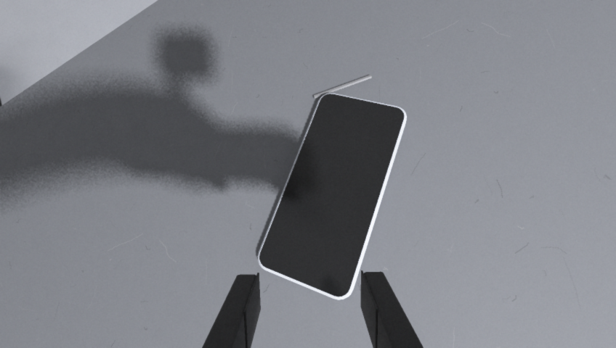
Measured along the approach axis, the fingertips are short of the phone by 11.5cm.
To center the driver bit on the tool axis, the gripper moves 3.0cm right and 10.4cm up.
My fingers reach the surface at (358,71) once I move 4.5cm right, 11.8cm up and 16.8cm forward.
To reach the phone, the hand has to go right.
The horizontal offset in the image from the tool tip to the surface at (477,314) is 11.0cm right.
